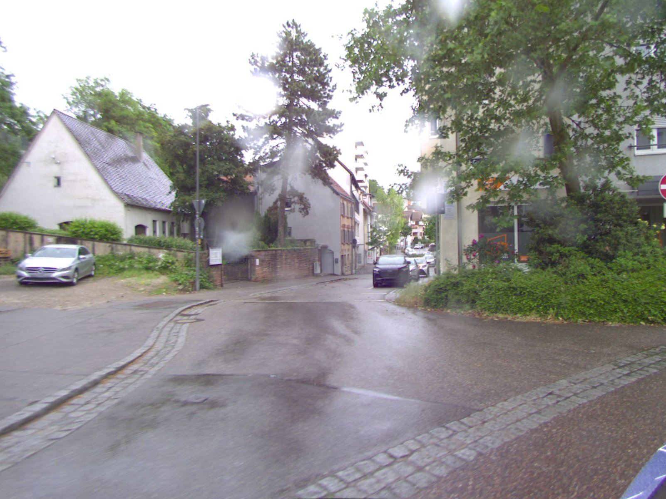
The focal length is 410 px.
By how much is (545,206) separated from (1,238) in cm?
2545

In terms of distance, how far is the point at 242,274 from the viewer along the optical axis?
25858mm

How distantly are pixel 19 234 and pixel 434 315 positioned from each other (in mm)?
22318

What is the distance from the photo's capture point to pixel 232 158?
3240cm

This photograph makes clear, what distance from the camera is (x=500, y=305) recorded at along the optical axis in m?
9.35

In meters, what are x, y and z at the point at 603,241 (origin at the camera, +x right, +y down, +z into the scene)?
(6.12, -0.17, 9.23)

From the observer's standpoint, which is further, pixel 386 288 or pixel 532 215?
pixel 386 288

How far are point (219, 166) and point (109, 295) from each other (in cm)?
1833

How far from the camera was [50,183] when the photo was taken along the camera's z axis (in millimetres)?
28265

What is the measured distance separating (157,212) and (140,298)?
66.8ft

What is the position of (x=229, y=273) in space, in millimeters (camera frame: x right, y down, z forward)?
(-6491, 1430, 25993)

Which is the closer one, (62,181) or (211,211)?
(62,181)

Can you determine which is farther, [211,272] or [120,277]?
[211,272]

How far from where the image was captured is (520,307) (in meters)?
9.06

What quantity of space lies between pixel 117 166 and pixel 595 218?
31.5 m

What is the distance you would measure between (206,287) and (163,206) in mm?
16769

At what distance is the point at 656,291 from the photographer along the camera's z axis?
7812mm

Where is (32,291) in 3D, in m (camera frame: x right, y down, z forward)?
(-9.91, 1.32, 13.84)

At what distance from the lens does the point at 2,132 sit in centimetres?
5475

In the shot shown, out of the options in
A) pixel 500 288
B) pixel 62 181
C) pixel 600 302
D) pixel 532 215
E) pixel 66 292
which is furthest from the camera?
pixel 62 181

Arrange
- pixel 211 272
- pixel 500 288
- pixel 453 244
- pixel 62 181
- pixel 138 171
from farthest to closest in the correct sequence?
pixel 138 171
pixel 62 181
pixel 211 272
pixel 453 244
pixel 500 288

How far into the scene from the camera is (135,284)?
16.5 meters

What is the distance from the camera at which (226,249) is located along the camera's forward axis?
2580cm
